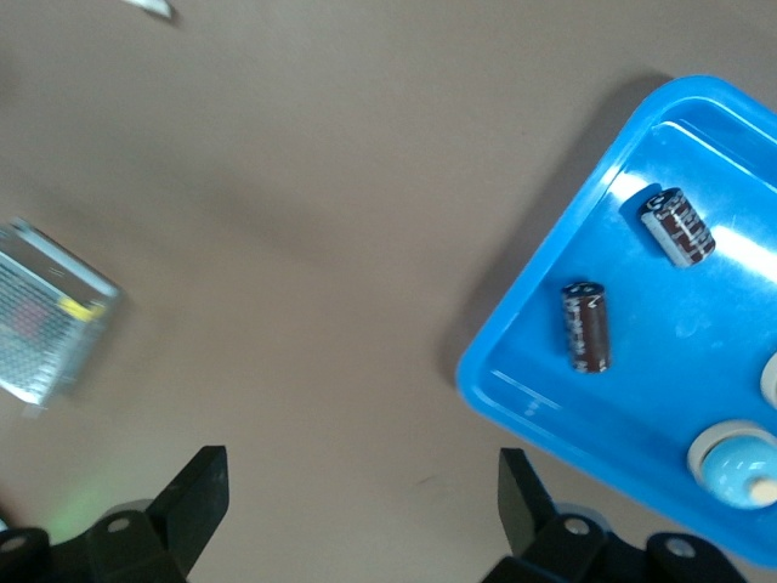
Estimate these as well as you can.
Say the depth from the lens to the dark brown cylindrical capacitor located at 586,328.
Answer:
about 32.4cm
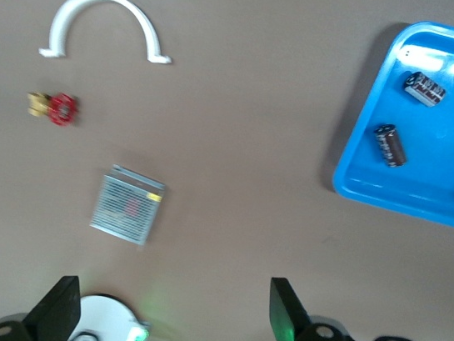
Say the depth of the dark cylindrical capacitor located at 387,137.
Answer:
about 46.9cm
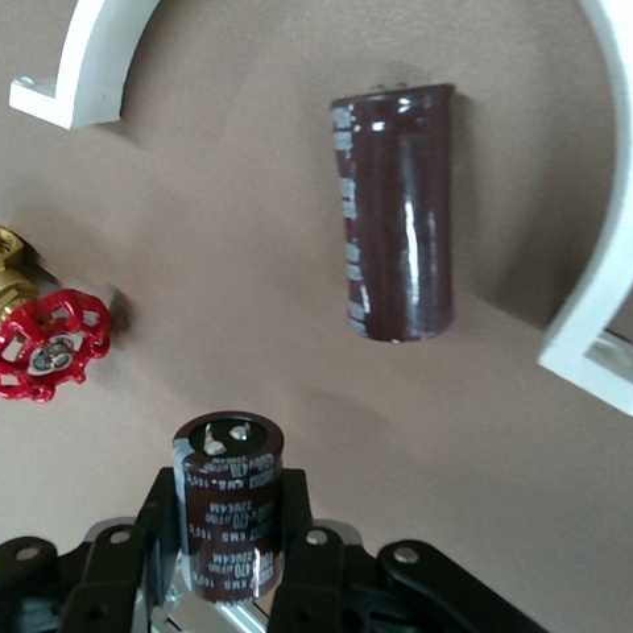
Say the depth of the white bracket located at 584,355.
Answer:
about 12.1cm
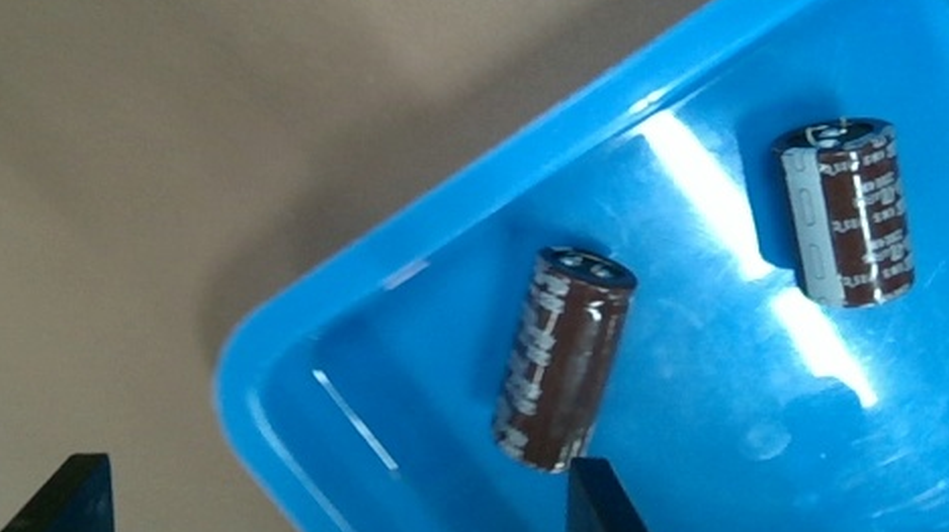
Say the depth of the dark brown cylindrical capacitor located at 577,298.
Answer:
about 21.2cm
